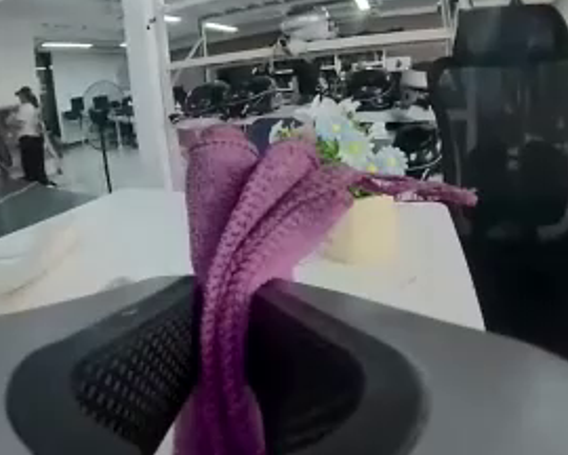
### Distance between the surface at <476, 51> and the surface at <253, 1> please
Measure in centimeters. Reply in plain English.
In the real scene, the surface at <476, 51> and the surface at <253, 1> are separated by 170.9 cm, point to point.

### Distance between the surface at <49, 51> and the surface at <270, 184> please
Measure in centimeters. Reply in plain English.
In the real scene, the surface at <49, 51> and the surface at <270, 184> are separated by 569.2 cm, point to point.

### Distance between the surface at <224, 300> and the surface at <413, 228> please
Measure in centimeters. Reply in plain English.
In the real scene, the surface at <224, 300> and the surface at <413, 228> are separated by 40.9 cm, point to point.

